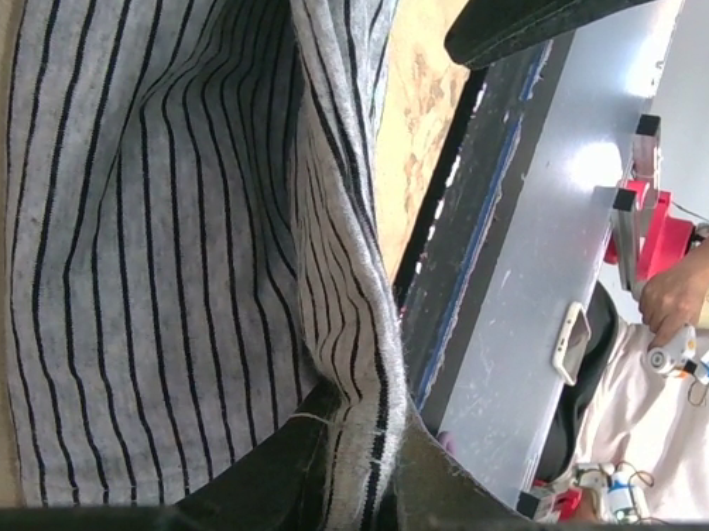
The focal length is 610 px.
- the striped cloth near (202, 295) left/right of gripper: left
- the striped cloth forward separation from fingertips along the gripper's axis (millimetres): 14
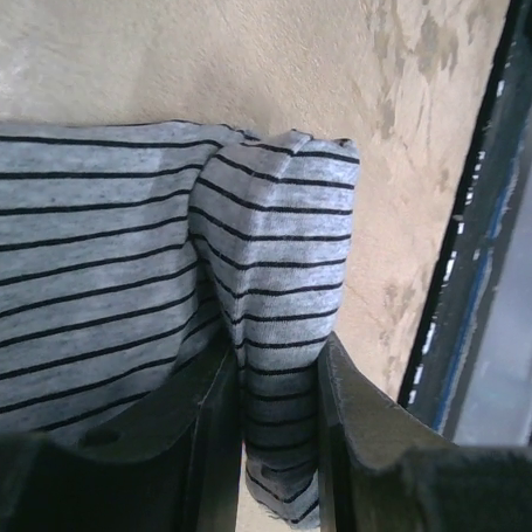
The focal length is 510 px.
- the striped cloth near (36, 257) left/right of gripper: left
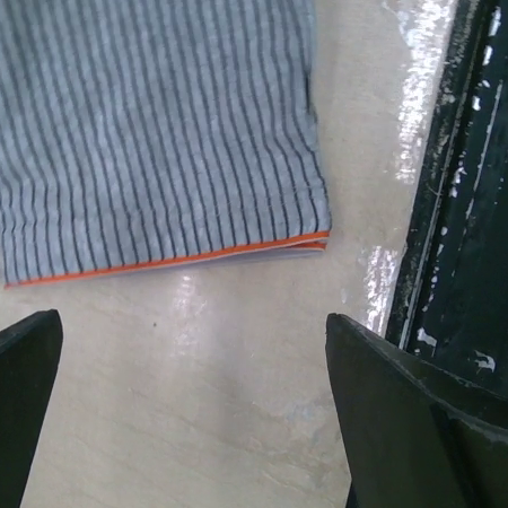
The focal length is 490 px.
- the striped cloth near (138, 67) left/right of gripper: left
